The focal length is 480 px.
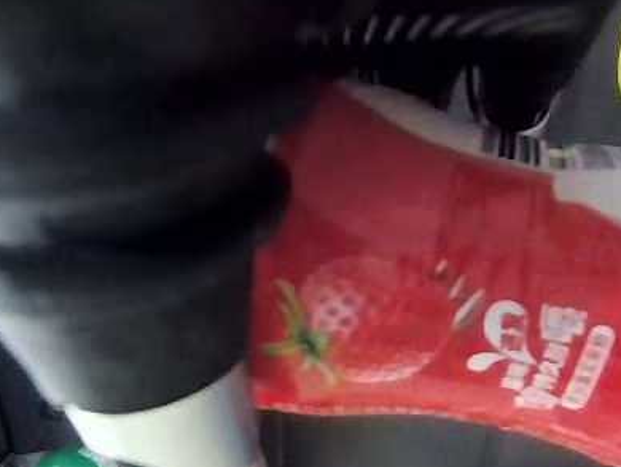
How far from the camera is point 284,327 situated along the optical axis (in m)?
0.079

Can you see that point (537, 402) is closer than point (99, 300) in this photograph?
No

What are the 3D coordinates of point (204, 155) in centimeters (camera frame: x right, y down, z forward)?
(-1.2, -0.8, 5.5)

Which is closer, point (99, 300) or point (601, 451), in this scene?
point (99, 300)

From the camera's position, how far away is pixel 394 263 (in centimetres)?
7.9

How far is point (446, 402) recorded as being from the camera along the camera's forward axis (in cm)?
8.2

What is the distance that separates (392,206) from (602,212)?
0.036 metres

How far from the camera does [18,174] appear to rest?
5.0cm

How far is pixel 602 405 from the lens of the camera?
79mm

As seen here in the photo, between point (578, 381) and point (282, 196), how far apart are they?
0.060 metres

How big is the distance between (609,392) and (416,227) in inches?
1.75

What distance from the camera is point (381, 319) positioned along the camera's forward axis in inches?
3.08

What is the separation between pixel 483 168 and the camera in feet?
0.274

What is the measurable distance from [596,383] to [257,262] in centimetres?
6.1

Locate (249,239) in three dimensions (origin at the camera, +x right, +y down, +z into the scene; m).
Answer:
(-0.008, 0.001, 0.062)

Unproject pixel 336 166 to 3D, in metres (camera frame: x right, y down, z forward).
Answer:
(0.004, -0.011, 0.081)

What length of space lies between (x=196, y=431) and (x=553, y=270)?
64mm

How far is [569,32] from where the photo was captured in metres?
0.080

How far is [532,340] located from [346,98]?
0.052 m

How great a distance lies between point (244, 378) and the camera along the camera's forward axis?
7.6 centimetres
